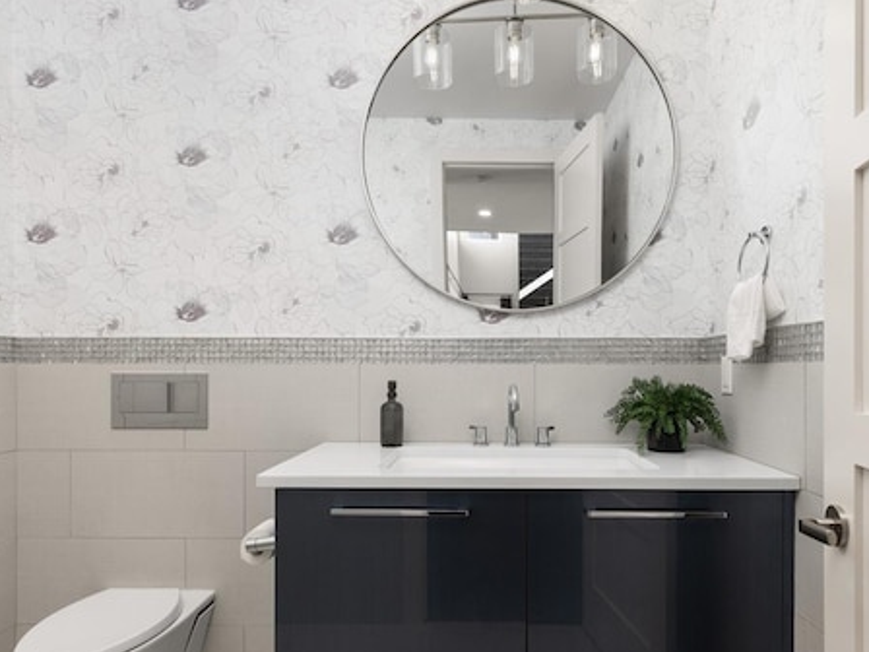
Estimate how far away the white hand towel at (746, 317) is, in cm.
156.8
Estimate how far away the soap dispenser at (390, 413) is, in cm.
194.4
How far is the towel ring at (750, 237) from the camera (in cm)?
163.4
